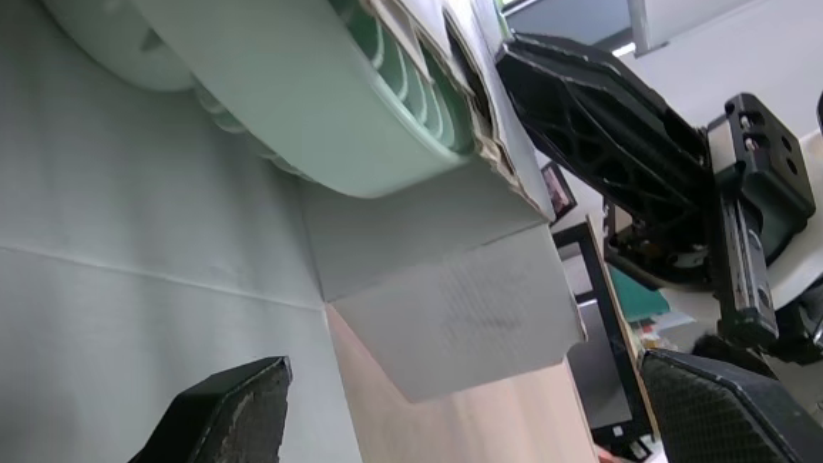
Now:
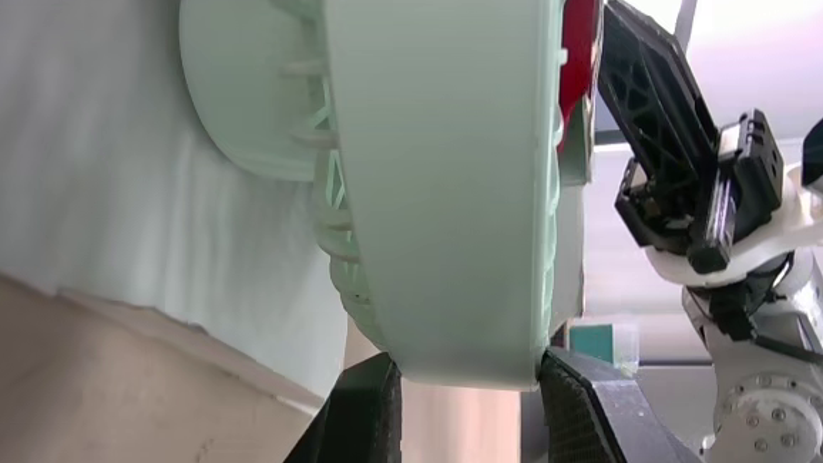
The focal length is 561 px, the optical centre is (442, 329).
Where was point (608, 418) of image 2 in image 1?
on the gripper
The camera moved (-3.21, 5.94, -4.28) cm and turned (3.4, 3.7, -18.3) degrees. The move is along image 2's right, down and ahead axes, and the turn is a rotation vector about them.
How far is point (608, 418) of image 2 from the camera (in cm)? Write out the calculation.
In image 1: it moves with the camera, so can't triangulate
Estimated depth ≈ 6.8 cm
